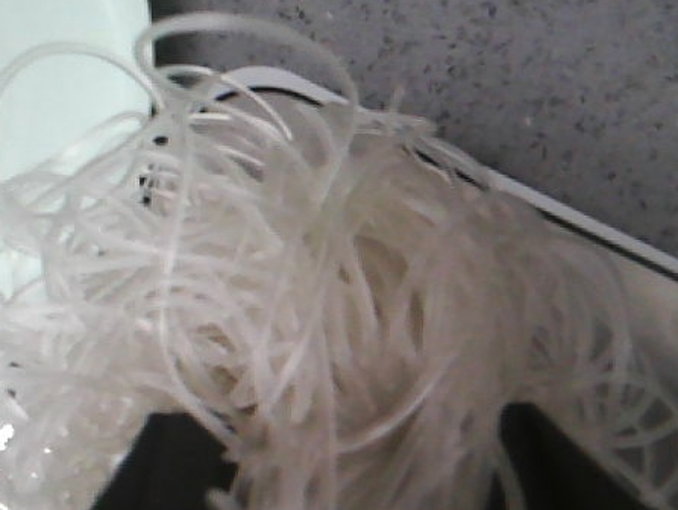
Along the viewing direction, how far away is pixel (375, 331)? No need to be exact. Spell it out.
Eleven centimetres.
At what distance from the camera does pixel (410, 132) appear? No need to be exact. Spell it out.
Twenty centimetres.
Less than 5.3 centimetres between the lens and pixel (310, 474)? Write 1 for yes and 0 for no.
0
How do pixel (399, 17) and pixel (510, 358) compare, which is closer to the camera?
Pixel (510, 358).
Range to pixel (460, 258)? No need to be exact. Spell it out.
Twelve centimetres.
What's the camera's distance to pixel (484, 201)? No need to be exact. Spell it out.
Eighteen centimetres.
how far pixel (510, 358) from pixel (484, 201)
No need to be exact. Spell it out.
Seven centimetres.
